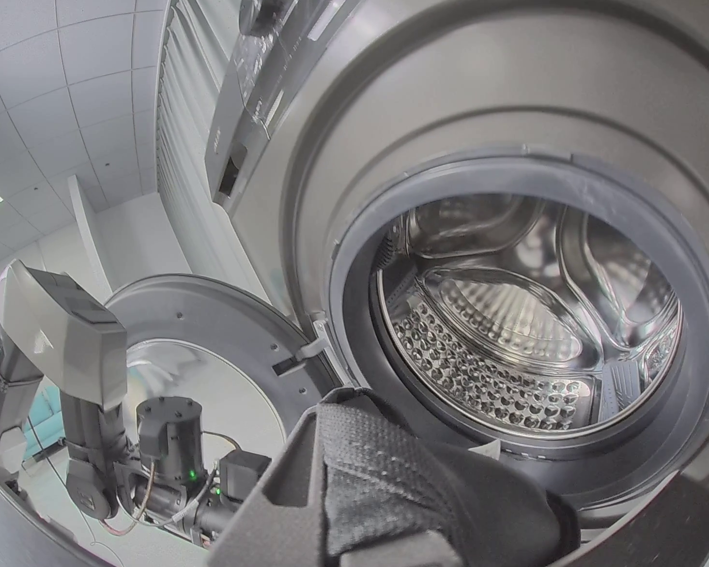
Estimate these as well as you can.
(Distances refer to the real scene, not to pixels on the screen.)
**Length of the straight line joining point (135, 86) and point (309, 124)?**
Somewhere around 2.95 m.

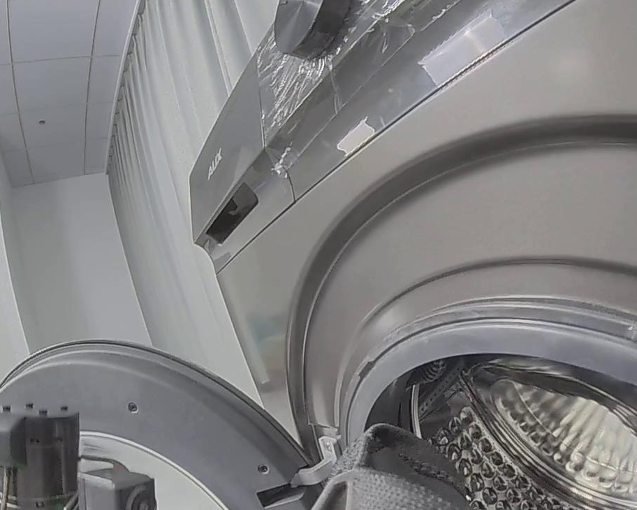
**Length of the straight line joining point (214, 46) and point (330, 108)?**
Somewhere around 1.47 m.

